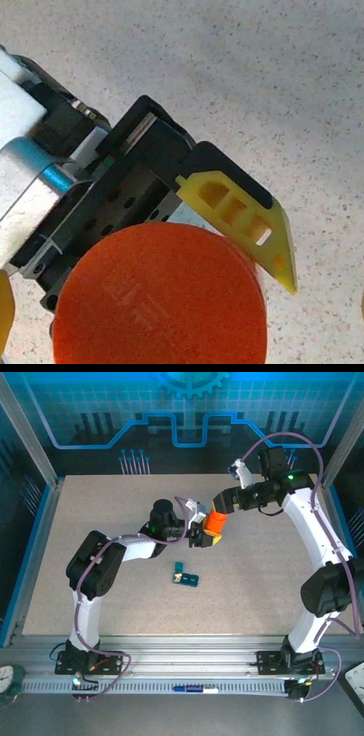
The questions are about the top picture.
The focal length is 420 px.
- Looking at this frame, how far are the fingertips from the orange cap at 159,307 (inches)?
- 0.3in
